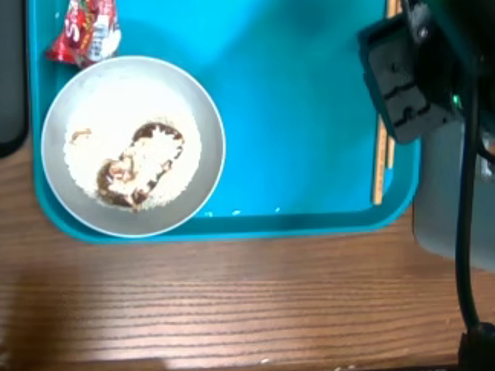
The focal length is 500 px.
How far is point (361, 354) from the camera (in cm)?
43.3
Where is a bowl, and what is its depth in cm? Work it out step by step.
Location: (133, 72)
Endpoints: (42, 147), (225, 147)
Size in the image = 225 - 42 = 183 px
Real size ~ 12.4 cm
Depth = focal length * real size / size in the image = 500 * 12.4 / 183 = 33.9 cm
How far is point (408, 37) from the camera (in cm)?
27.1
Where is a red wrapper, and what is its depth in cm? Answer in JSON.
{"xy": [89, 40], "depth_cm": 31.9}
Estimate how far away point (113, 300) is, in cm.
38.1
